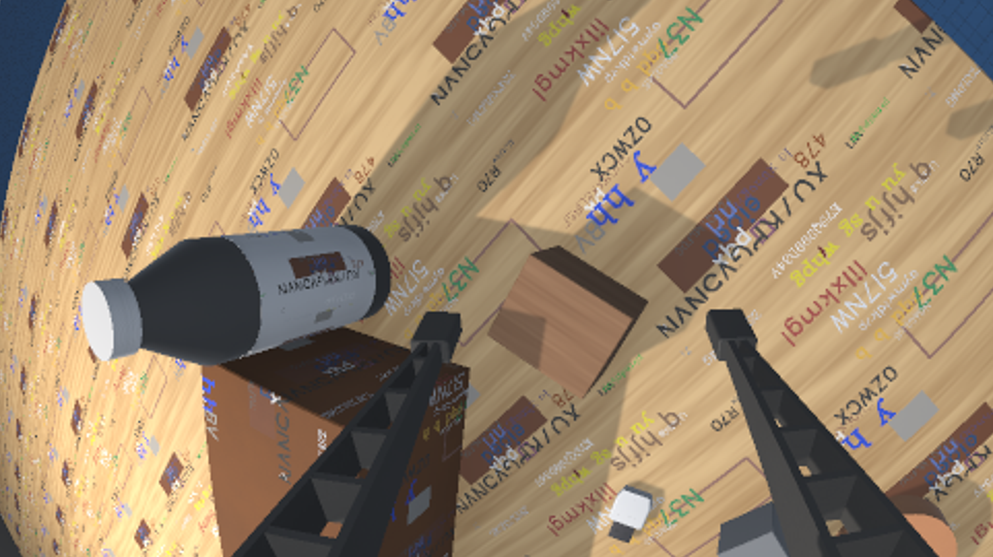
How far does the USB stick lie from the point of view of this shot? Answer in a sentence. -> I'd estimate 10.1 inches.
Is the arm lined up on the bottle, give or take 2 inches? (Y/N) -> N
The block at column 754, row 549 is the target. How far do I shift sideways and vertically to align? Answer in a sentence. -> 3.2 inches to the right and 5.2 inches down should do it.
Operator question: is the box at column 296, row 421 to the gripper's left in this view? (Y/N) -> Y
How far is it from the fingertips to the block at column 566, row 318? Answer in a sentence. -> Distance is 2.6 inches.
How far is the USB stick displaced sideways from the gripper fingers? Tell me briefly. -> Close to 1.0 inches to the right.
